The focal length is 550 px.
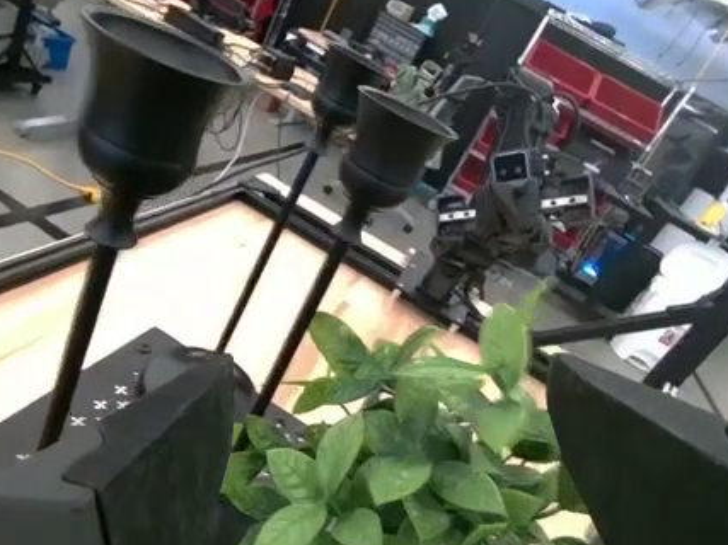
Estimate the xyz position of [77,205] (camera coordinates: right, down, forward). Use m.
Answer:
(-1.241, -0.291, 2.352)

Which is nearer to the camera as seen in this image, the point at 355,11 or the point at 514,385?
the point at 514,385

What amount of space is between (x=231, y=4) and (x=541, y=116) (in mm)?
2206

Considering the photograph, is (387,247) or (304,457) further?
(387,247)

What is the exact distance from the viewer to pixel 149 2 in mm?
2381

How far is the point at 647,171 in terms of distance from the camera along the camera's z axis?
4275 millimetres

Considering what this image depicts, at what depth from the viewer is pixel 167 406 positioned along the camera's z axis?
79 millimetres

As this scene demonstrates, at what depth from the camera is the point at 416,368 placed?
0.565ft

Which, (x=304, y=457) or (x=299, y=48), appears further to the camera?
(x=299, y=48)

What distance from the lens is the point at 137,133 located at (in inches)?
4.13

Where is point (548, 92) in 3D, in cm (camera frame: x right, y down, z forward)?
(27.6, -27.0, 84.4)

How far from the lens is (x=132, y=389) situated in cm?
30.3

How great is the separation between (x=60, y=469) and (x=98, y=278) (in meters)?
0.077

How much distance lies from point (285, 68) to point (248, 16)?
1.554ft

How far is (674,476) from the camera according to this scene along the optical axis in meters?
0.072

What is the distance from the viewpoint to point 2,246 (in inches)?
74.43

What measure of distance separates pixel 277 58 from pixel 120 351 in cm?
225.8

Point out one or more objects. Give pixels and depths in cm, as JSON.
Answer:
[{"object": "green leafy plant", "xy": [377, 453], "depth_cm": 16.6}]
